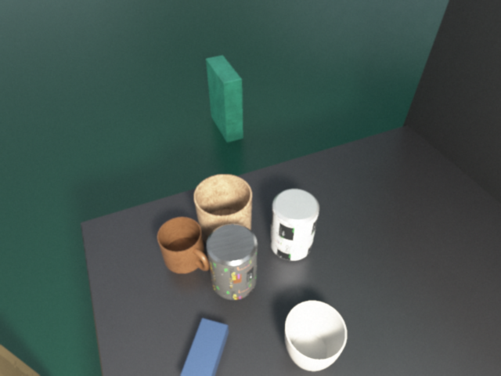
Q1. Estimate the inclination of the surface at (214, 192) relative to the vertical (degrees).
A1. 1

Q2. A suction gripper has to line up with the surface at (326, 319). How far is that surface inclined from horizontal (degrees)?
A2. 82

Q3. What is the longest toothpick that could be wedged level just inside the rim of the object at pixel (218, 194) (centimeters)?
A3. 9

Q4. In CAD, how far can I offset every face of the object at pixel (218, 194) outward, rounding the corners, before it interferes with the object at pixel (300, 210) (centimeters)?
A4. 4

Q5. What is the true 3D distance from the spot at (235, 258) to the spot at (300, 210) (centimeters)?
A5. 13

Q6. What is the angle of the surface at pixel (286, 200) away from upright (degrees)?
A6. 90

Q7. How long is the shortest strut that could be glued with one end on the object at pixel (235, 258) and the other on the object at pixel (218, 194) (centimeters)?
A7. 2

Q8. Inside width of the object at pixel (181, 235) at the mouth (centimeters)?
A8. 7

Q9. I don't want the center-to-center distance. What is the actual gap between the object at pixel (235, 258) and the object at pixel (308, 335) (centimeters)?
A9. 8

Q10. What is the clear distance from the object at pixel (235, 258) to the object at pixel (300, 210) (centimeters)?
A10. 5

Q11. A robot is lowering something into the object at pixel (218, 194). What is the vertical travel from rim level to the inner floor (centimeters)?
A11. 9

